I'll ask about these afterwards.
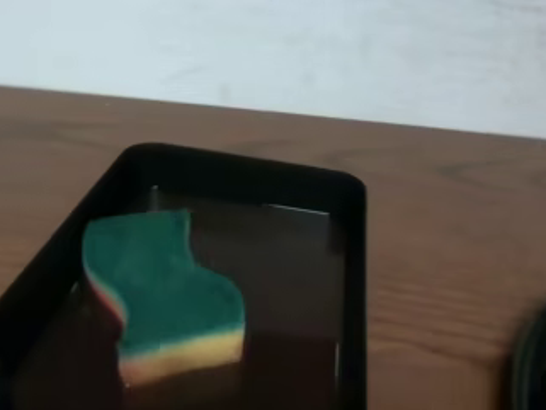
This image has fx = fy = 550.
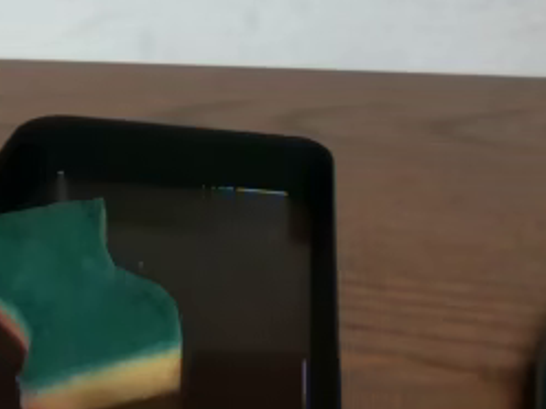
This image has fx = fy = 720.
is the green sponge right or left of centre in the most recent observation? left
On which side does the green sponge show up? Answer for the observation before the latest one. left
